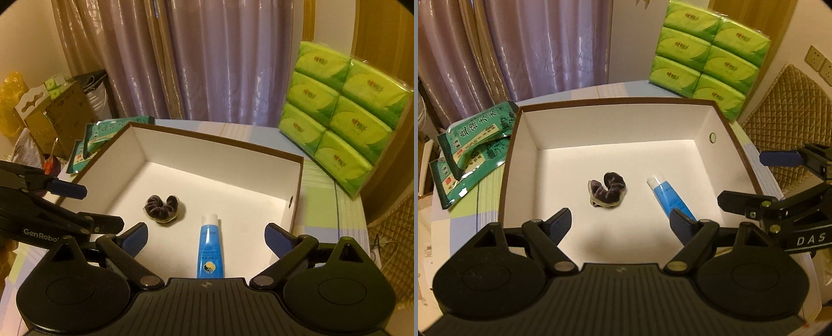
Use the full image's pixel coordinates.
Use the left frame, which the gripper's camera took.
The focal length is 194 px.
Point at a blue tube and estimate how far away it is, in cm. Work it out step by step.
Position in the image: (210, 249)
Endpoints: (198, 246), (221, 246)
Size in the image = 221 - 198 = 23 px
Actual size ≈ 3.6 cm
Distance = focal length * actual size / size in the image = 194 * 3.6 / 23 = 30.4 cm
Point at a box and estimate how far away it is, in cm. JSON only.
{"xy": [297, 181], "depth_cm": 25.6}
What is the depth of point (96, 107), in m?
1.22
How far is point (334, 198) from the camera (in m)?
0.34
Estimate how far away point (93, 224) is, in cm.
14.0
